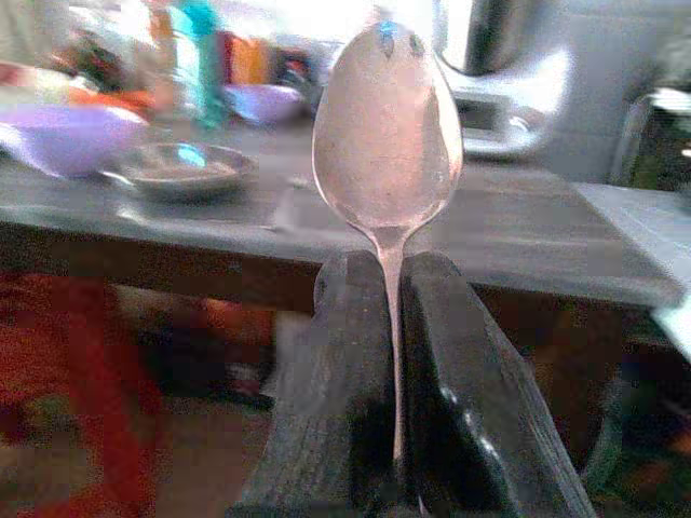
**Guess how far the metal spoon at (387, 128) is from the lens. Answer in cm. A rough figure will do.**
Maybe 12 centimetres.

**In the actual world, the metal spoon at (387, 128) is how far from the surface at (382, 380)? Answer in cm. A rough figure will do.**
It comes to 8 centimetres.

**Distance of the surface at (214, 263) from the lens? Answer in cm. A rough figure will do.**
Approximately 40 centimetres.

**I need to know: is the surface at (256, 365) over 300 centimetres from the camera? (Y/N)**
N

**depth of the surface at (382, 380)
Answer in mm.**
About 60 millimetres.

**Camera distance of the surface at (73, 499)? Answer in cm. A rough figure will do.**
Maybe 79 centimetres.

